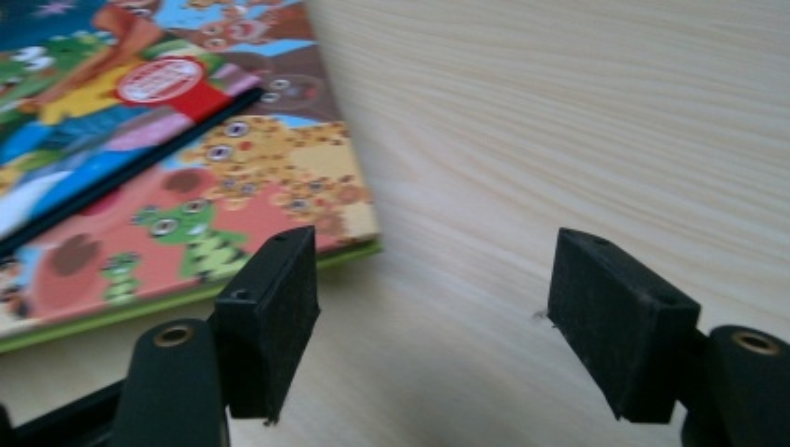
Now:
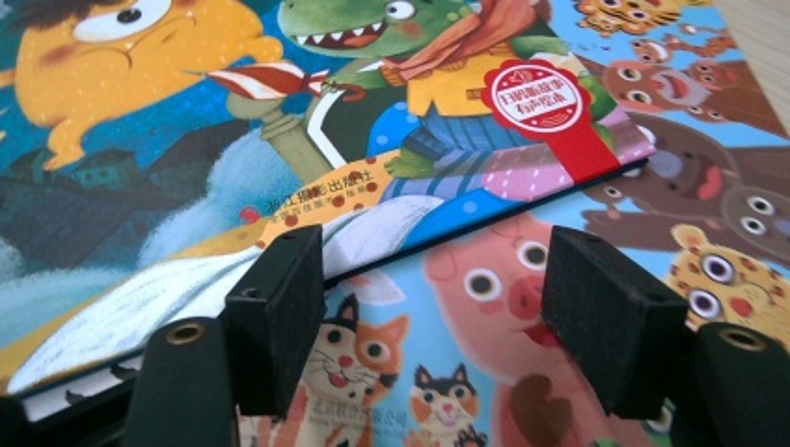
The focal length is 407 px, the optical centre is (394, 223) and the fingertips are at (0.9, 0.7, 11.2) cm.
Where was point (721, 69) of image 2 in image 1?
[283, 10]
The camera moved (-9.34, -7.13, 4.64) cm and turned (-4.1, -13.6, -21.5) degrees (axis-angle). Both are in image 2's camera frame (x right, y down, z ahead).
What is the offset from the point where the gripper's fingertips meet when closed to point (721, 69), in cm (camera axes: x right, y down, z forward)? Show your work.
Match in image 1: (283, 10)
Lens distortion: small
Corrected for the turn = (283, 10) rotated by (4.1, 13.6, 21.5) degrees = (470, -34)
Disparity in x = 470 - 721 = -251 px
Pixels from centre = 470 - 394 = 76 px
Depth = (focal length * move right - pixels from centre * move ahead) / disparity = (407 * (-9.34) - 76 * 4.64) / (-251) = (-3801.38 - 352.64) / (-251) = -4154.02 / (-251) = 16.5 cm
Right of the camera ~ 13.4 cm
Down from the camera ~ -6.3 cm
From the fingertips = (right, down, depth) - fingertips = (13.4, -6.3, 16.5) - (0.9, 0.7, 11.2) = (12.5, -7.0, 5.3) cm
Between the fingers? no
